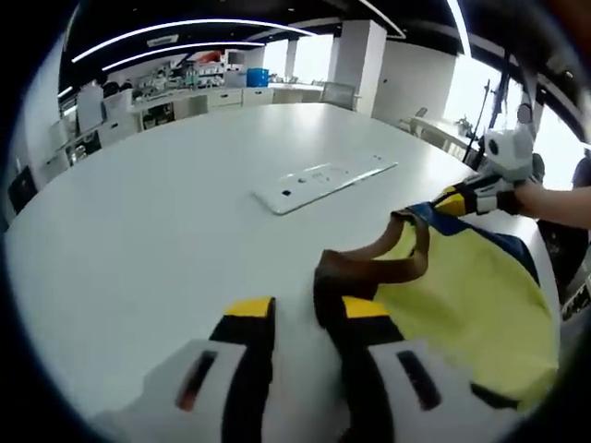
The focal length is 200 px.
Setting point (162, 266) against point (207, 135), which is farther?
point (207, 135)

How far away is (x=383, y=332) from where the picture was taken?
0.237 feet

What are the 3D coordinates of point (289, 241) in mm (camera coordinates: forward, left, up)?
(176, 13, -23)

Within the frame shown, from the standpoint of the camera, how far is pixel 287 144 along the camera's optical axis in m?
0.359

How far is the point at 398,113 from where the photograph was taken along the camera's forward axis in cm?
399.0

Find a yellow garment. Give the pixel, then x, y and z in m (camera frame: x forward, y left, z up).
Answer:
(462,295), at (0.130, -0.155, -0.078)

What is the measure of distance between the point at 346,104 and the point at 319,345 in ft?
9.435

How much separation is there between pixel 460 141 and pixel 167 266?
2301 mm

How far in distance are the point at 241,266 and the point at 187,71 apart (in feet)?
19.998

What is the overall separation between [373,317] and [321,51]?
6122 millimetres

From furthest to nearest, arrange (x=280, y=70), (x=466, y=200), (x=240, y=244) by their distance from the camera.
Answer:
(x=280, y=70) > (x=466, y=200) > (x=240, y=244)

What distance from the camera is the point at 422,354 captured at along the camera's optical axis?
0.165 ft

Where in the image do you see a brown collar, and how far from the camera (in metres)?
(379, 266), 0.137 metres

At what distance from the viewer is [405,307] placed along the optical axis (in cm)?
12.3

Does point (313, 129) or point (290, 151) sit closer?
point (290, 151)

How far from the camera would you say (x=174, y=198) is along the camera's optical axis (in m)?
0.201

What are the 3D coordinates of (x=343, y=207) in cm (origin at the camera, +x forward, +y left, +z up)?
(22.4, -4.6, 1.0)

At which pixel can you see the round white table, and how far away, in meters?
(166,185), 0.222 meters

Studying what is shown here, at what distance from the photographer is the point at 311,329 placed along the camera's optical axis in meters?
0.116

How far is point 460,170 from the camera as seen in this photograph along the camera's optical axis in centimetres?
45.7
